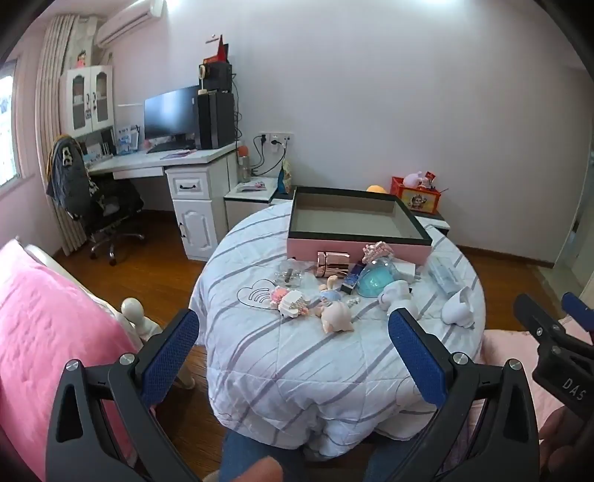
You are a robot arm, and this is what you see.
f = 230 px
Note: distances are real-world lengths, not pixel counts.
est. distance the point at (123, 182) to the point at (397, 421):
6.8ft
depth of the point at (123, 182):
4.6ft
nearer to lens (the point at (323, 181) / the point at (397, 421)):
The point at (397, 421)
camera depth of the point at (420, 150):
4.4ft
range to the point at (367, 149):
4.7ft
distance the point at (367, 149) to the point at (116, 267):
6.8ft
